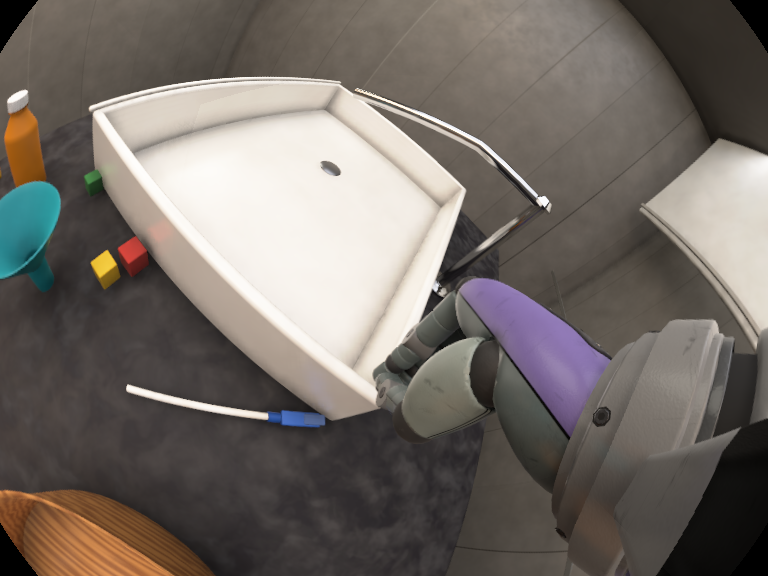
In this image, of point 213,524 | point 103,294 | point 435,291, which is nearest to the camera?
point 213,524

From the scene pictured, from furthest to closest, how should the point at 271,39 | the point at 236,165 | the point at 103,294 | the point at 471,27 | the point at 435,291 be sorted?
the point at 271,39
the point at 471,27
the point at 435,291
the point at 236,165
the point at 103,294

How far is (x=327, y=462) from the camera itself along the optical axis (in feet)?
0.884

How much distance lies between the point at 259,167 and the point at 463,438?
605 millimetres

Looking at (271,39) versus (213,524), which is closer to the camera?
(213,524)

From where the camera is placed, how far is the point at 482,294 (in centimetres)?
10.2

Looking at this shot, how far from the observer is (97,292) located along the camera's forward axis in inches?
7.40

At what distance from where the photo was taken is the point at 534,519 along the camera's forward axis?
2.413ft

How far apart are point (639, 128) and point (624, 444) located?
186.7 centimetres

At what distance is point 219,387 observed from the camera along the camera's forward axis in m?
0.244

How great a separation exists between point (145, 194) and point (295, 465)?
330mm

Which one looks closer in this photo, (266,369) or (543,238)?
(266,369)

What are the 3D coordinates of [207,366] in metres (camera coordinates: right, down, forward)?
(-0.195, 0.087, 0.247)

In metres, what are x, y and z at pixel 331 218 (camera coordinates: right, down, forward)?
(-0.095, -0.125, 0.472)

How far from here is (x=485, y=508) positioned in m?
0.974

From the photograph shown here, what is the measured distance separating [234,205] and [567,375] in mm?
432

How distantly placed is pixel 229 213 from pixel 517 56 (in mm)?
1572

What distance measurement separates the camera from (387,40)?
43.55 inches

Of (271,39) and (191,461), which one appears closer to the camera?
(191,461)

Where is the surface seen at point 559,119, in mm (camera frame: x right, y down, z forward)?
(955, -917, 1058)

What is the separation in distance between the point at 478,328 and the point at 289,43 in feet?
7.042

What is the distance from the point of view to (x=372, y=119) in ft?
2.325

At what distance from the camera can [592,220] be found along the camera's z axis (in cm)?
128.8
